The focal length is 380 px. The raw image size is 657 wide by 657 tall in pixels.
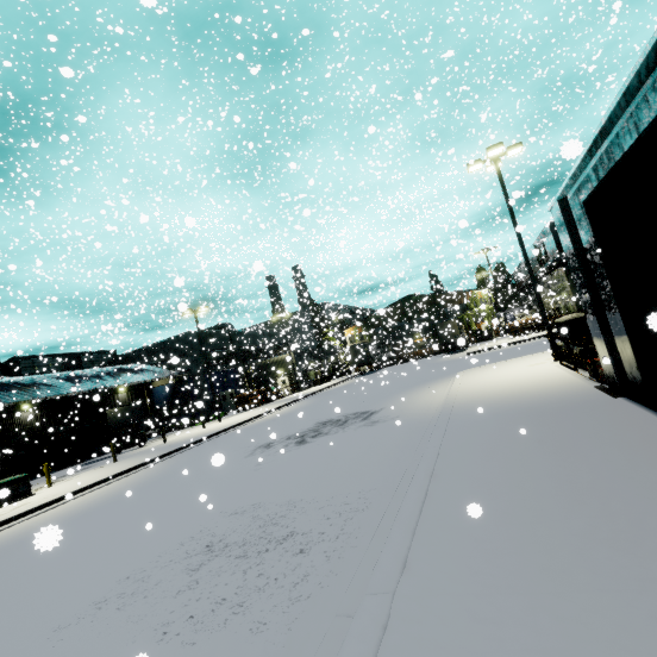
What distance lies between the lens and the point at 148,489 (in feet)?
45.0

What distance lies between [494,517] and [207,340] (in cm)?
4437

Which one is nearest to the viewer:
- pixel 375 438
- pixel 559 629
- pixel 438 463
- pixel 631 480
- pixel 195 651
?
pixel 559 629

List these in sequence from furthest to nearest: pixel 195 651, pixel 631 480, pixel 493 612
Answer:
pixel 631 480, pixel 195 651, pixel 493 612

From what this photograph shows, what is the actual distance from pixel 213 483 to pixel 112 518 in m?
2.85

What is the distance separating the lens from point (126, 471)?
1851 cm

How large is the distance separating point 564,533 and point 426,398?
13783 millimetres

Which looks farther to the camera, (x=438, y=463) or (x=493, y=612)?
(x=438, y=463)

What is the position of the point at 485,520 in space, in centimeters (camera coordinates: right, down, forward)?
(198, 243, 482)

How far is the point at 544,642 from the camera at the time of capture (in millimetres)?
2848

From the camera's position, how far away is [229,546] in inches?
268

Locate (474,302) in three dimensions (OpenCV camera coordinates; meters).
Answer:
(22.73, -3.94, 59.14)

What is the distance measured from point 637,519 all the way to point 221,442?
2010 cm

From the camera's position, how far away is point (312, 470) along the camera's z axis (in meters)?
10.4

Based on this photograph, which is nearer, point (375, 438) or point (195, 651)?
point (195, 651)

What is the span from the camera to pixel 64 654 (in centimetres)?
486

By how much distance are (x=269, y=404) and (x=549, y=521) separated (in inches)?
1420

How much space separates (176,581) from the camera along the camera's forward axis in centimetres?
603

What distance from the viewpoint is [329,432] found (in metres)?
15.5

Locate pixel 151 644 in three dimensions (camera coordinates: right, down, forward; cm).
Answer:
(-210, 376, 456)

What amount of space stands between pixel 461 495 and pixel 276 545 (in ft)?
10.2

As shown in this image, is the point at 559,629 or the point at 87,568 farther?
the point at 87,568

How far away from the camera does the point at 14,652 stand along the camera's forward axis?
5.22m
